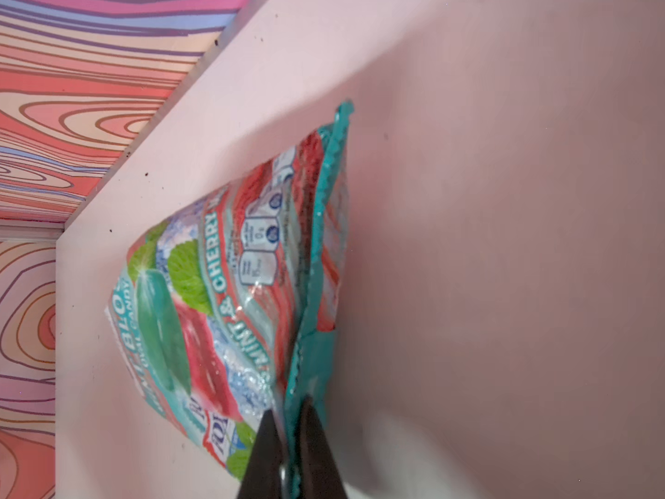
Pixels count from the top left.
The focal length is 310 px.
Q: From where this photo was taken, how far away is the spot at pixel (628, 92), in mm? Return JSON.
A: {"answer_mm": 70}
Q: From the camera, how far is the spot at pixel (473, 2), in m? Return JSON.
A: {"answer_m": 0.089}
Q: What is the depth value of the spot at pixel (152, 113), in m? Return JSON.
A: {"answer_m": 0.275}
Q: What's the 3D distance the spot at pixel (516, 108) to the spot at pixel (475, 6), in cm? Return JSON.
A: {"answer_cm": 2.9}
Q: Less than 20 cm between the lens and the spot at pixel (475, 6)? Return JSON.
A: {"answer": true}
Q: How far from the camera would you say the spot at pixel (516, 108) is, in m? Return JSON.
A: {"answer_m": 0.082}
